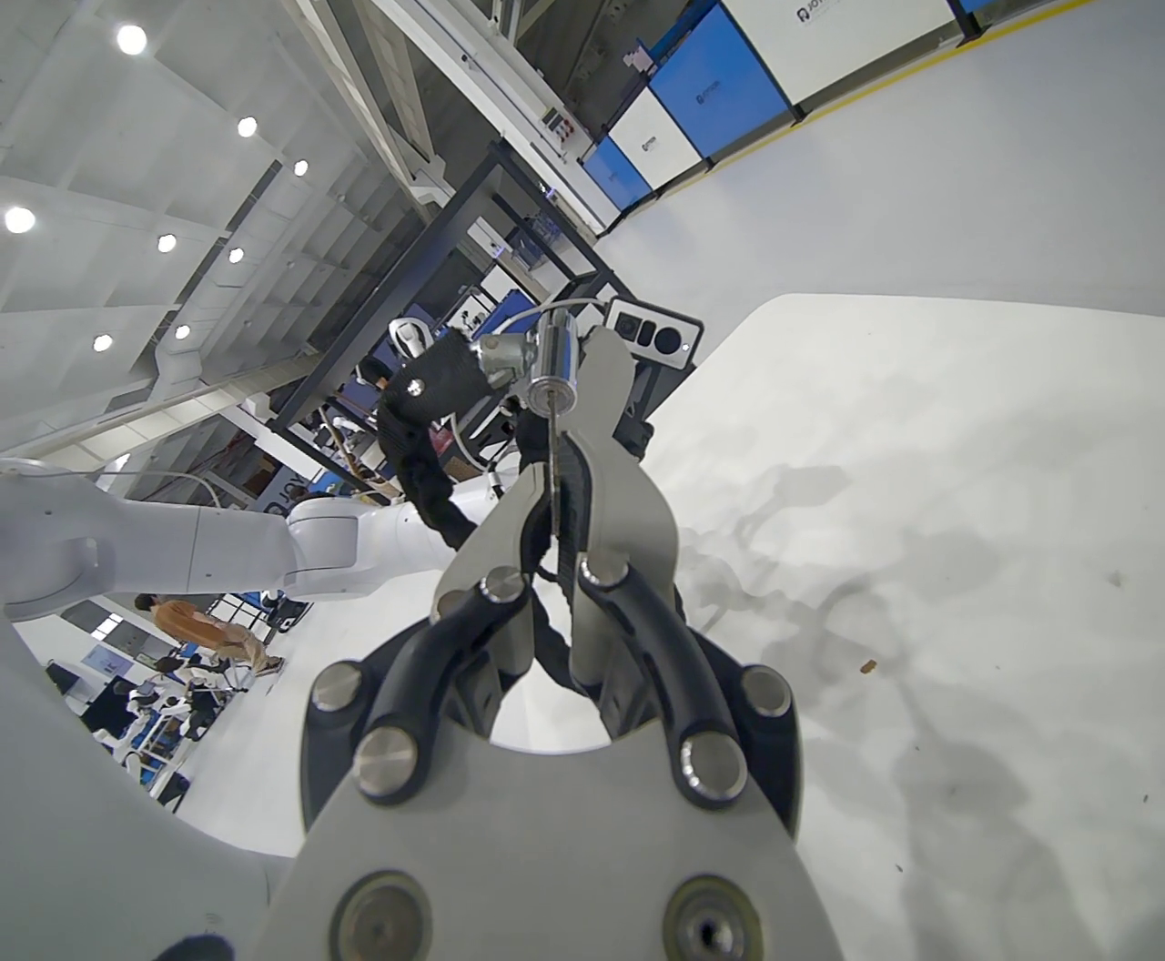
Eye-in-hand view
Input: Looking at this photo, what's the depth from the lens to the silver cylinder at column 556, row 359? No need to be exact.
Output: The depth is 6 in.
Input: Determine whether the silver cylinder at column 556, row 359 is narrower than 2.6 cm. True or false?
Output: True
